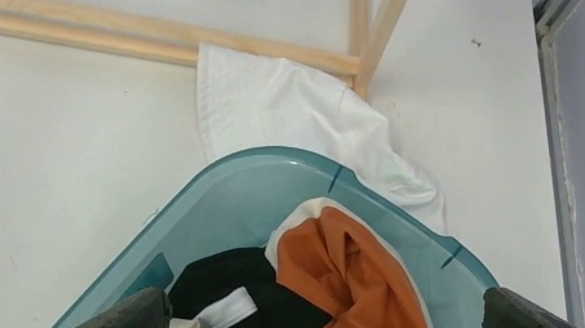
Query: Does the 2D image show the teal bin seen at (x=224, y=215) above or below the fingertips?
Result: above
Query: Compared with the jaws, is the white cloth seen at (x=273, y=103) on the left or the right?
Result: left
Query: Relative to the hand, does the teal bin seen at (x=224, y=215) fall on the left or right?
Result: left
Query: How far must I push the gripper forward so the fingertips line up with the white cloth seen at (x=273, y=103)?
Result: 30.5 centimetres
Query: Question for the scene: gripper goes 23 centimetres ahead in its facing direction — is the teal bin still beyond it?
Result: no
